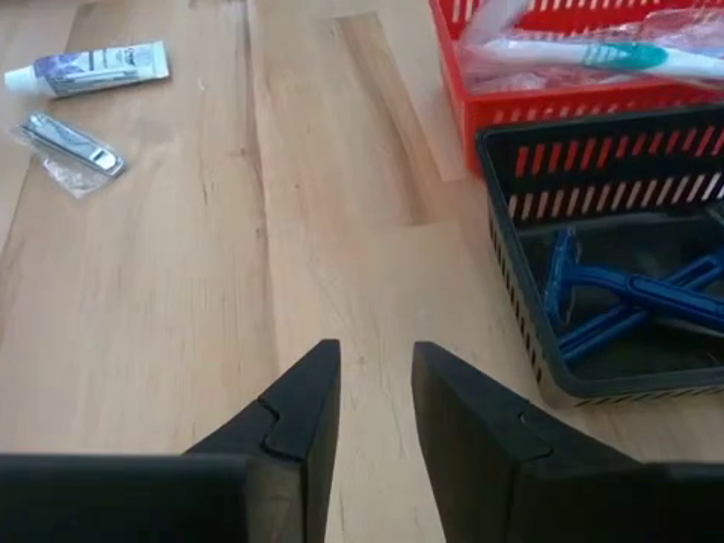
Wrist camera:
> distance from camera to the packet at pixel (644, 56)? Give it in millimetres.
Approx. 207 mm.
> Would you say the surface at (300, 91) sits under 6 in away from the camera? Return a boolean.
False
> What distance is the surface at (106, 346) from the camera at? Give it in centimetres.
Approx. 20.8 cm.
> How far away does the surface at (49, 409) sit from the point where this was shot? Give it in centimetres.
Approx. 19.3 cm.
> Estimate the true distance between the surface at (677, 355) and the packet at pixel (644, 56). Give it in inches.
Approx. 4.8 in.
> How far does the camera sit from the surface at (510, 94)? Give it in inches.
Approx. 8.2 in.
